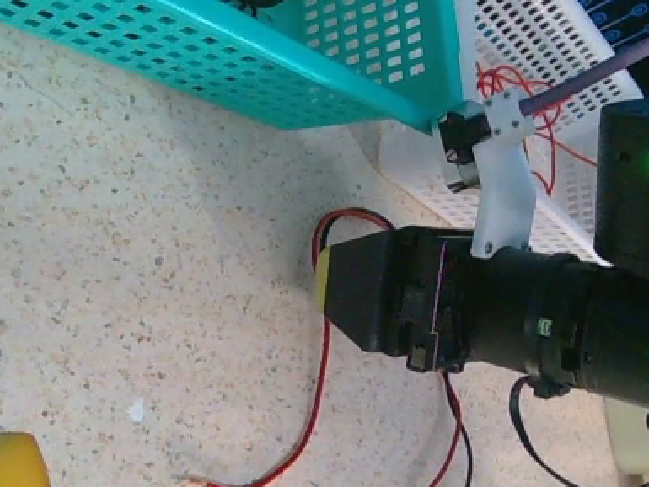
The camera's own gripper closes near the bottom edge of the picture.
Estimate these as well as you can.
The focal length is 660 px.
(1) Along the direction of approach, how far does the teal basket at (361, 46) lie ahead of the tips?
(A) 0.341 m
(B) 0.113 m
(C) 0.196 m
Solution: A
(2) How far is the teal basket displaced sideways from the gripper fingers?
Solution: 0.006 m left
